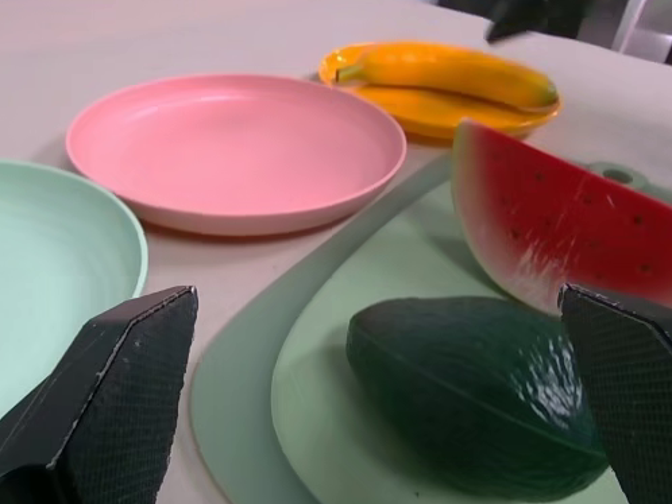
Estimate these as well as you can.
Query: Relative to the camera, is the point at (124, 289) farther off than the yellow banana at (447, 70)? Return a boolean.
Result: False
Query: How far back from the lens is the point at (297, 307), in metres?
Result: 0.218m.
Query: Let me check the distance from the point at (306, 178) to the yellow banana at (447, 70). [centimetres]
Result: 21.0cm.
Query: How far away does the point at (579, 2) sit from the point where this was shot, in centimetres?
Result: 34.1cm.
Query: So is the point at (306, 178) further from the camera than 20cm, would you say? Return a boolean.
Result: True
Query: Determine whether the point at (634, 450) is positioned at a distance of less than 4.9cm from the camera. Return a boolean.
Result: False
